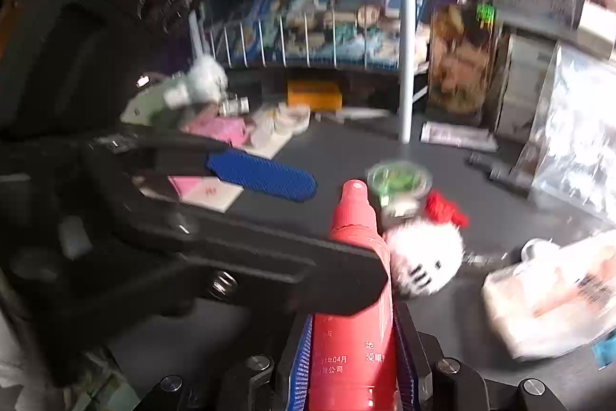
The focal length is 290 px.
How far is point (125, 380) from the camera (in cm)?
12.5
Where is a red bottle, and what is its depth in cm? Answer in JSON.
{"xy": [353, 369], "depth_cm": 8.7}
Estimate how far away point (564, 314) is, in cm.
12.2
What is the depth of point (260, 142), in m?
0.291
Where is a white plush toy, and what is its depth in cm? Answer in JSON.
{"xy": [424, 247], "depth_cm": 14.9}
